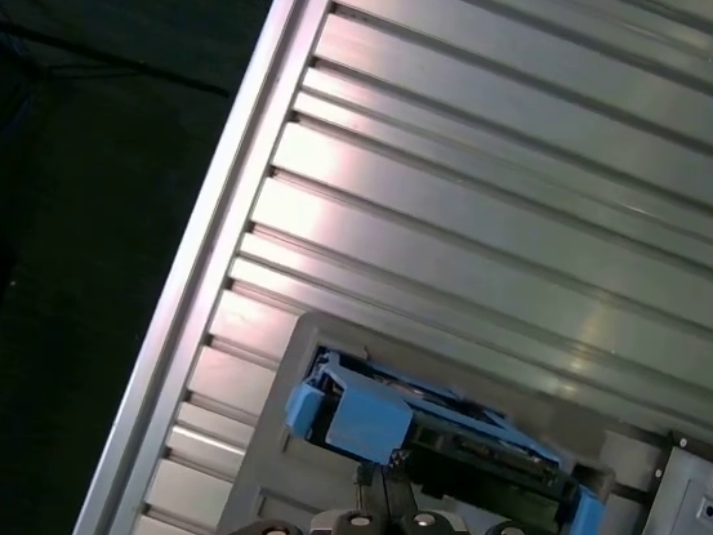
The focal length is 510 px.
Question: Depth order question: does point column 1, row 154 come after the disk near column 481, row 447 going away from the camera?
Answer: yes

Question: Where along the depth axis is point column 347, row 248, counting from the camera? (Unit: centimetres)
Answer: 34.1 centimetres

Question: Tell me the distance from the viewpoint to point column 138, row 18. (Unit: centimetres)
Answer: 119.3 centimetres

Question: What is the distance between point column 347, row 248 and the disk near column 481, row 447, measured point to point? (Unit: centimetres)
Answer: 18.2 centimetres

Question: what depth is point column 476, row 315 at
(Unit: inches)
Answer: 13.5 inches

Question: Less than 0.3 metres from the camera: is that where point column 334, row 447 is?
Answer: yes

